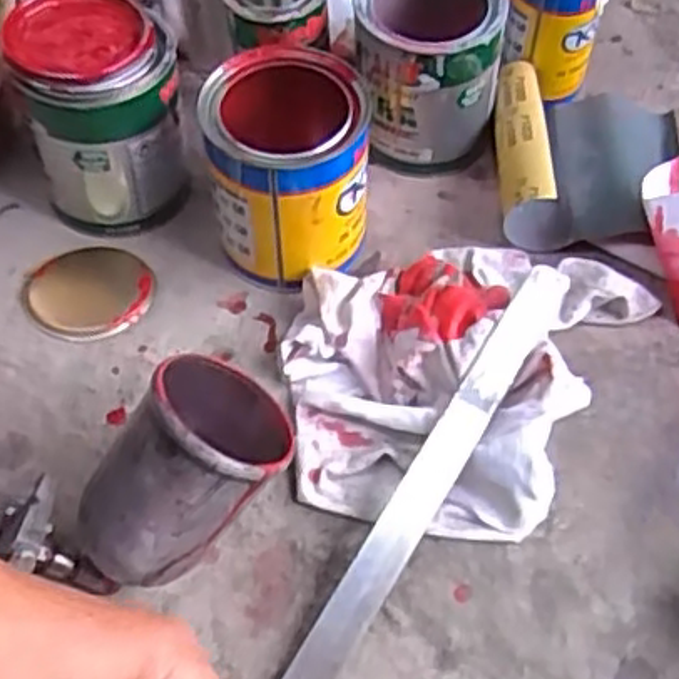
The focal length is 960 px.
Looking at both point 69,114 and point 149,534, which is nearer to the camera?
point 149,534

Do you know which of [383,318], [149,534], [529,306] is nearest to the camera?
[149,534]

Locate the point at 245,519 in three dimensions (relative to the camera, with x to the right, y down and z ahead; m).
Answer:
(-0.053, 0.101, 0.564)

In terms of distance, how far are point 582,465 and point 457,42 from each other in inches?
10.98

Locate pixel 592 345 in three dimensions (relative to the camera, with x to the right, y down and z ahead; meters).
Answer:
(0.169, 0.003, 0.632)

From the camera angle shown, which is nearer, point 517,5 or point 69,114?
point 69,114

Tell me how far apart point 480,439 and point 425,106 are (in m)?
0.242

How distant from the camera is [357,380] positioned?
0.600m

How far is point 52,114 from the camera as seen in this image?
1.916ft

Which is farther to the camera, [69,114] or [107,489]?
[69,114]

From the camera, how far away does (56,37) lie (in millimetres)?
584

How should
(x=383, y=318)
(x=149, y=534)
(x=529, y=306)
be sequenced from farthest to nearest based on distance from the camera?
(x=383, y=318) > (x=529, y=306) > (x=149, y=534)

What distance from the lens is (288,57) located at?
598mm

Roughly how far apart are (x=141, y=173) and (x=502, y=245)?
24.8cm

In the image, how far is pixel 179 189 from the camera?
0.706m

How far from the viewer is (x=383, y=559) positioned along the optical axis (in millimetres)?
541

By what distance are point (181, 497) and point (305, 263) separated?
0.667ft

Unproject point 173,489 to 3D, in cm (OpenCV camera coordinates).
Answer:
(-7.9, 7.0, 47.2)

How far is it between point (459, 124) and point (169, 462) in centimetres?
33.9

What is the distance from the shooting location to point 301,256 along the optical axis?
0.619 meters

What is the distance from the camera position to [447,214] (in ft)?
2.283

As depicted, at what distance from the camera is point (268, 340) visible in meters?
0.640

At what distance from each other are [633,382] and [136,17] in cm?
39.6
